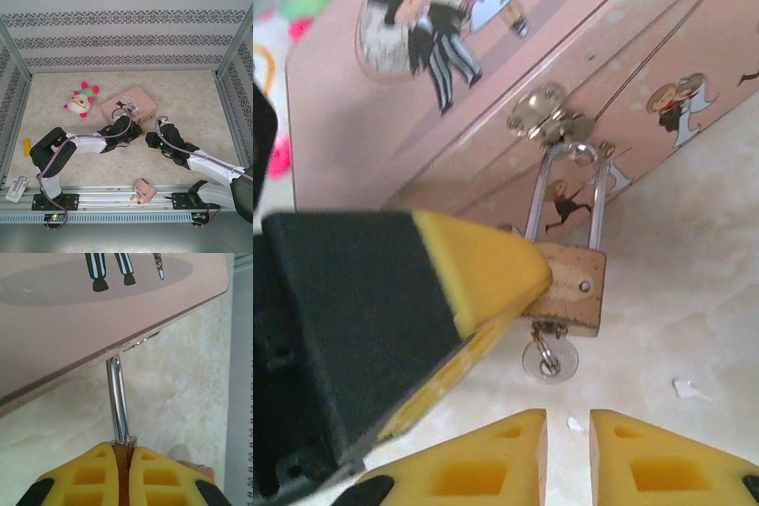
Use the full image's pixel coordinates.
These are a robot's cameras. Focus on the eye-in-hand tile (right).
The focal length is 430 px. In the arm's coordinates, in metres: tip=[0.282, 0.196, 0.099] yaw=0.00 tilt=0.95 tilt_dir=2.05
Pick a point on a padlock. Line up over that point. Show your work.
Padlock: pixel (577, 287)
Where the gripper would land: (692, 429)
Error right in the image: about -0.011 m
Error up in the image: about 0.040 m
Image right, in the arm's axes = (cos(yaw), sin(yaw)) = (cos(0.00), sin(0.00)) = (1.000, 0.000)
Image up, in the arm's axes = (-sin(yaw), cos(yaw)) = (0.000, 1.000)
Move = error right * image right + error up * image up = -0.011 * (1.000, 0.000) + 0.040 * (0.000, 1.000) = (-0.011, 0.040) m
New position = tip + move = (0.282, 0.196) + (-0.011, 0.040) = (0.271, 0.236) m
Distance to move = sqrt((-0.011)^2 + 0.040^2) = 0.041 m
Already lined up (within 0.02 m)? 0.041 >= 0.02, so no
